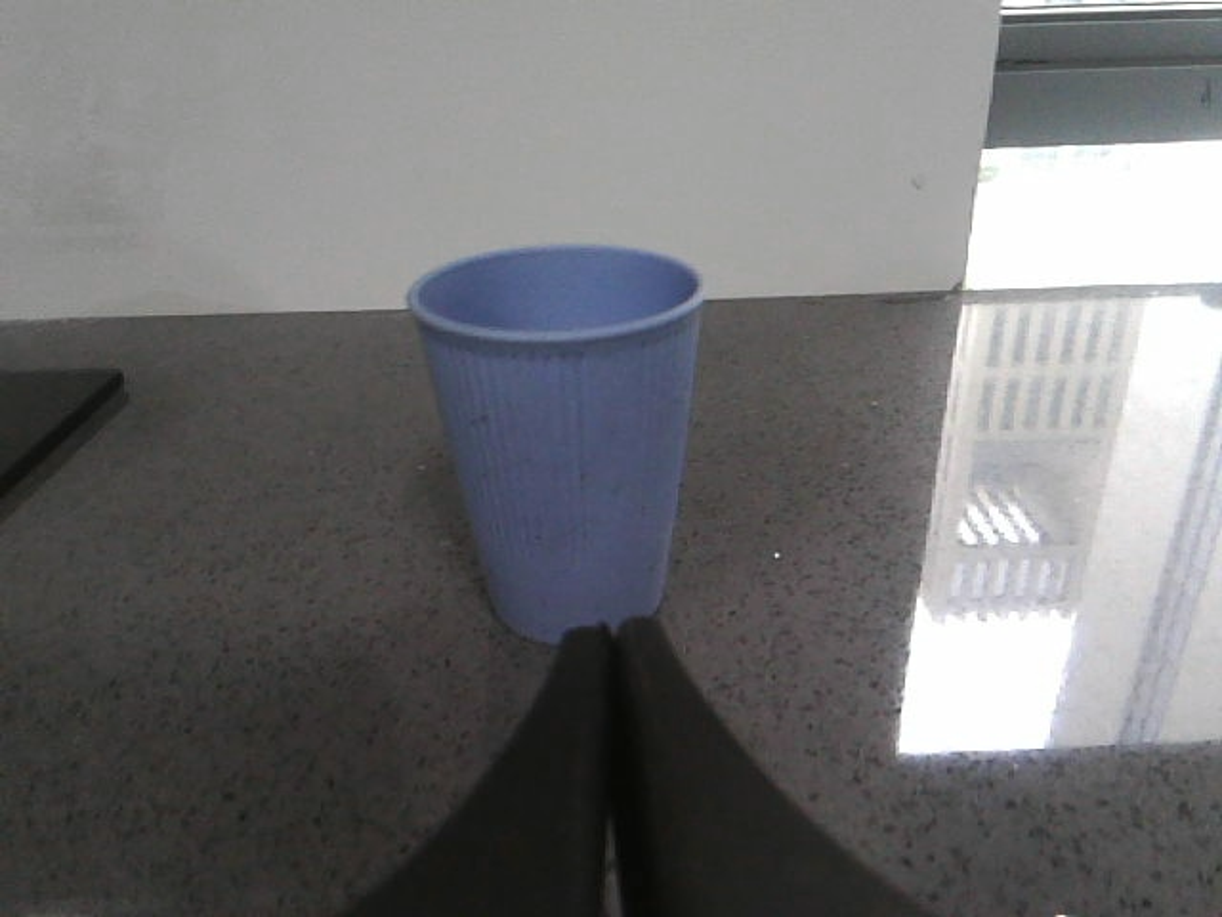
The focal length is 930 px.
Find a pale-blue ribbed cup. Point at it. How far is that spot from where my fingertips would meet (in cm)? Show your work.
Where the fingertips would meet: pixel (624, 692), depth ≈ 11.7 cm
Pale-blue ribbed cup: pixel (558, 436), depth ≈ 23.7 cm
Ahead = object depth − fingertip depth = 23.7 − 11.7 = 12.0 cm
Right of the fingertips ≈ -1.6 cm
Down from the fingertips ≈ -3.2 cm
Straight-line distance = √(ahead² + right² + down²) = √(12.0² + (-1.6)² + (-3.2)²) = 12.5 cm
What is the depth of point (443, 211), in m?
0.528
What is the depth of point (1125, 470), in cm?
37.3
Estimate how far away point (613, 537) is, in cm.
26.0
